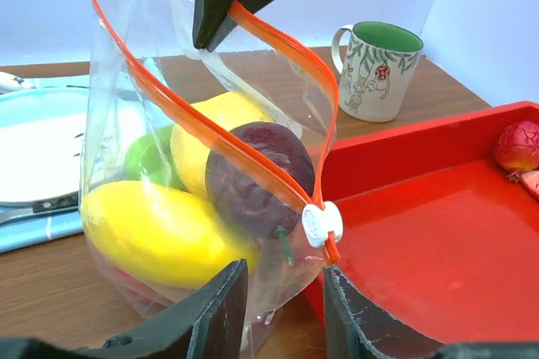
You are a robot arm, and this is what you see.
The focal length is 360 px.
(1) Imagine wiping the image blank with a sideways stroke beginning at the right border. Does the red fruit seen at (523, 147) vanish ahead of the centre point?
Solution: yes
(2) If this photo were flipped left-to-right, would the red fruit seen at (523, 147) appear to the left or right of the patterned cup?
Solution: left
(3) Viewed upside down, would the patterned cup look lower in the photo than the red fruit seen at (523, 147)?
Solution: yes
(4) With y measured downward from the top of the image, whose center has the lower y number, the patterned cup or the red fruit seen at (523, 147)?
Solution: the patterned cup
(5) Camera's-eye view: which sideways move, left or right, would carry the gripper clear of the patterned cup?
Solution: left
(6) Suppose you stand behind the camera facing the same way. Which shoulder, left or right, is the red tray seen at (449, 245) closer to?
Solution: right
